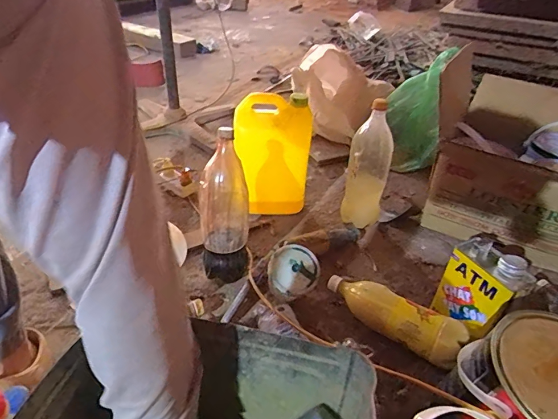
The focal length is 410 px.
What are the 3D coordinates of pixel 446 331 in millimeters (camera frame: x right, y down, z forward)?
(279, 203, 688)

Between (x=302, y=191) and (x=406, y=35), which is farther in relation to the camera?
(x=406, y=35)

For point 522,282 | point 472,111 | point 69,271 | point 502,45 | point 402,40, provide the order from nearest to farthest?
point 69,271 < point 522,282 < point 472,111 < point 502,45 < point 402,40

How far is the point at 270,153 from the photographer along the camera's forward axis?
3.123ft

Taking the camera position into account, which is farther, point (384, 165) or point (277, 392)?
point (384, 165)

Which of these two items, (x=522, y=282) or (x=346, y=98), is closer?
(x=522, y=282)

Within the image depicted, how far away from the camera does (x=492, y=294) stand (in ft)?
2.200

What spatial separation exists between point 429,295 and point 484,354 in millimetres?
327

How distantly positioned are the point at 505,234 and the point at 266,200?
558 millimetres

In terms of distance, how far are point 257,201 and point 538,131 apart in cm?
78.6

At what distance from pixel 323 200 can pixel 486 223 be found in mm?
404

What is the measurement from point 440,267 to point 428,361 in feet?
0.872

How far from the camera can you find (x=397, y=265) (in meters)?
0.934

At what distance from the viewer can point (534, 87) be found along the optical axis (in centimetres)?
138.7

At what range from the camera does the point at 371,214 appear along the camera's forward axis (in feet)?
3.405

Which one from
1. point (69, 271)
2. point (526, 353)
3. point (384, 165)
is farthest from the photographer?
point (384, 165)

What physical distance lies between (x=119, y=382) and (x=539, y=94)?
154.4 centimetres

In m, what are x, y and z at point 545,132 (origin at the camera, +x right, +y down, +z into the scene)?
(0.715, -0.205, 1.104)

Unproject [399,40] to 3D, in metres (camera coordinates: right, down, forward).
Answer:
(0.764, -1.067, 2.602)

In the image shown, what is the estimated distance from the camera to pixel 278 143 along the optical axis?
92.3 cm

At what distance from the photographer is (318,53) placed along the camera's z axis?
1316 millimetres

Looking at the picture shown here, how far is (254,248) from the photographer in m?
0.922

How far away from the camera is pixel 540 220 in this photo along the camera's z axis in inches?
34.74
